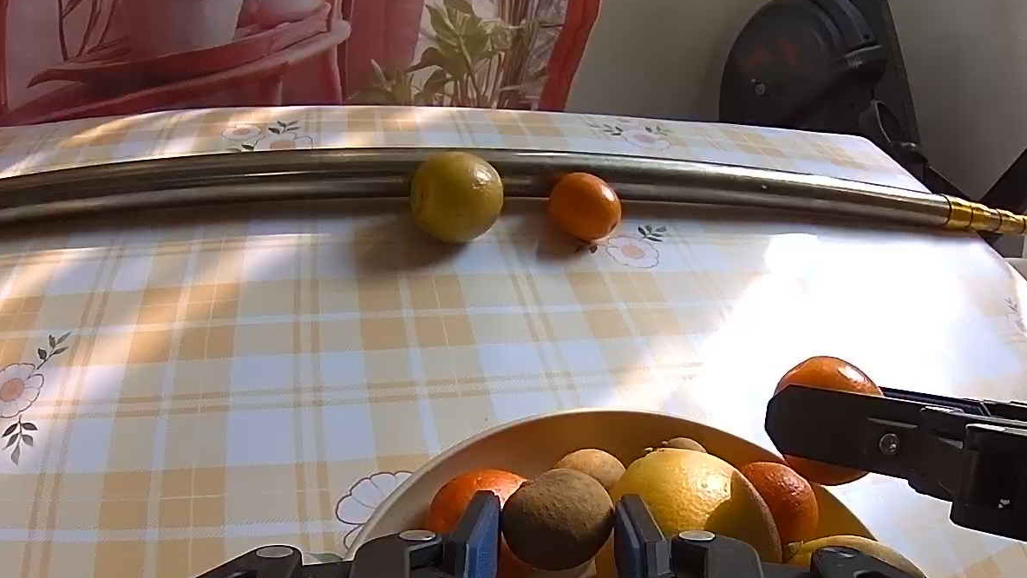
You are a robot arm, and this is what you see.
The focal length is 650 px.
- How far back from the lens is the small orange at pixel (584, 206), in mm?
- 341 millimetres.
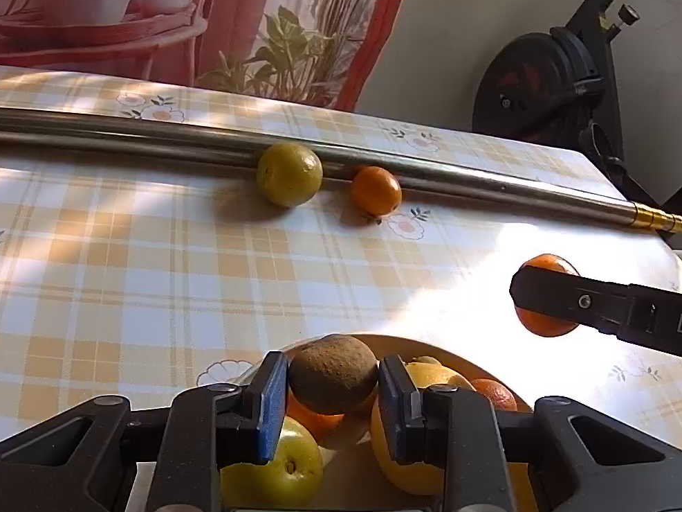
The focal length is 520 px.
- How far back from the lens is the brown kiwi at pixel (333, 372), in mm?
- 140 millimetres.
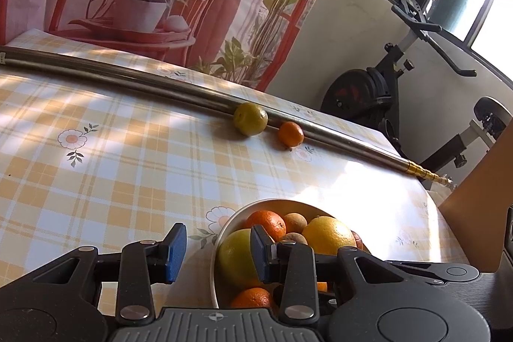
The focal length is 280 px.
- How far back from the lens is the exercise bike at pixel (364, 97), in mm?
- 1234 millimetres.
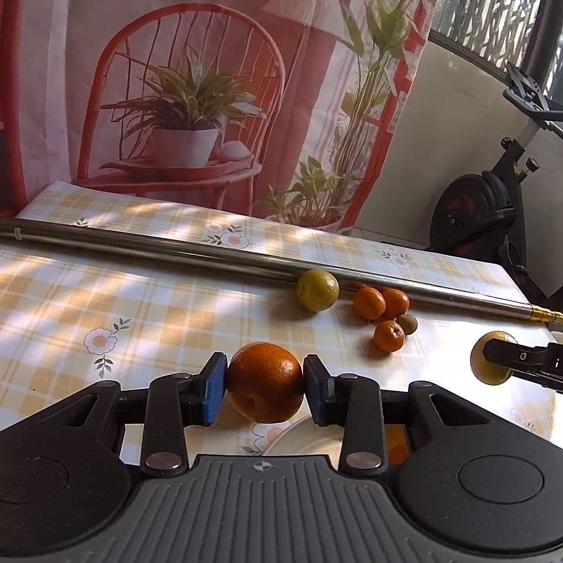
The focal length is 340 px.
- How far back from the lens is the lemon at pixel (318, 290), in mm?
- 363 millimetres.
